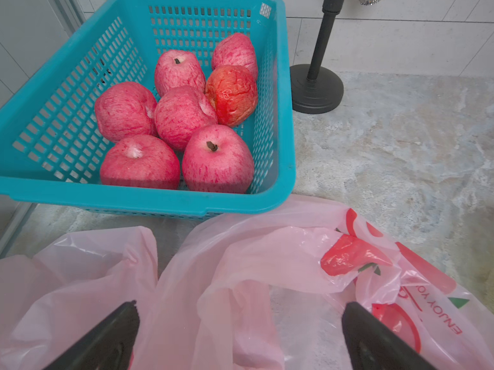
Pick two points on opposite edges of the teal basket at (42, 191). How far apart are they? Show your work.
Actual size ~ 26.4 cm
Edges: (10, 99), (291, 107)
Apparent size = sqrt((291 - 10)**2 + (107 - 99)**2) = 281 px
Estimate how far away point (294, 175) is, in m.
0.15
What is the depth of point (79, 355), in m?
0.06
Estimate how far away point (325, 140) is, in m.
0.31
